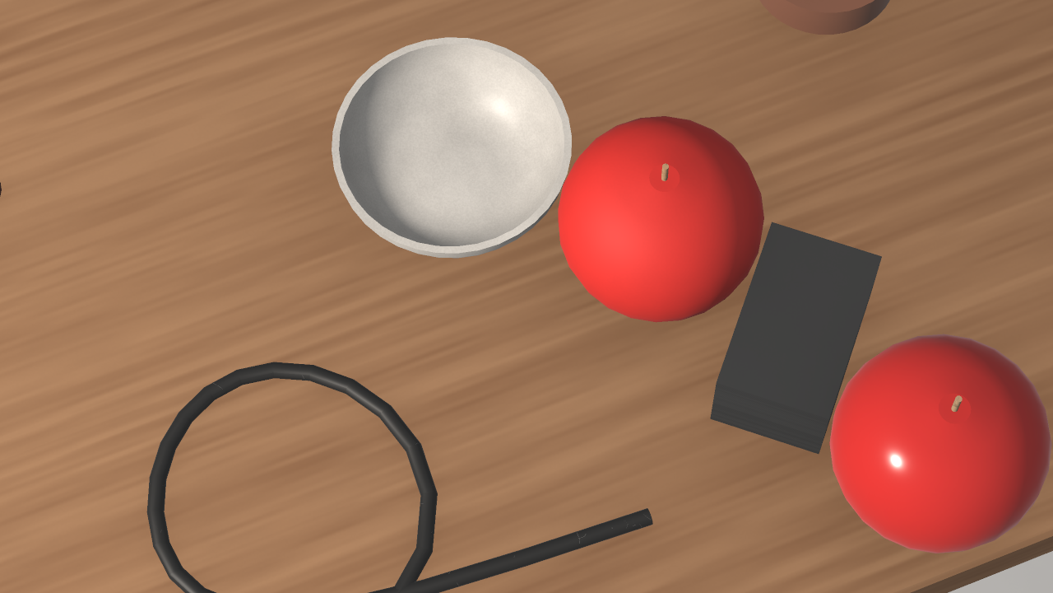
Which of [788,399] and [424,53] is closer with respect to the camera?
[788,399]

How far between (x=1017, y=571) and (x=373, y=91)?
0.998 meters

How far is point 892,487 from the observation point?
3.063 feet

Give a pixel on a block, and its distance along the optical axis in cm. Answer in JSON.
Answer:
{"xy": [795, 338], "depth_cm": 98.0}

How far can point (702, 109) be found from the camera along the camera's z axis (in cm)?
106.5

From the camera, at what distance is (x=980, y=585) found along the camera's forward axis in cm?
189.1

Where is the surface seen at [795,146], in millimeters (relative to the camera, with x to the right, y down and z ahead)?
(113, -63, 1057)

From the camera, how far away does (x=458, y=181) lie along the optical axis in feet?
3.438

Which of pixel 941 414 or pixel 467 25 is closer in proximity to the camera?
pixel 941 414

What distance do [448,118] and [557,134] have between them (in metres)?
0.052

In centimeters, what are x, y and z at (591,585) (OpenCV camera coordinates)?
(2.5, 11.3, 98.4)

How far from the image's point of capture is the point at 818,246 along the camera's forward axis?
3.265ft

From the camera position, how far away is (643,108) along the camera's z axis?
3.494 ft

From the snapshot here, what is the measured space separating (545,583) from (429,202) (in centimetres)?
16.9

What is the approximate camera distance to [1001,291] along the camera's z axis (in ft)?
3.382

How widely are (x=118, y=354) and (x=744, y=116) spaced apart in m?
0.278

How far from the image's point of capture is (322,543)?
992 millimetres
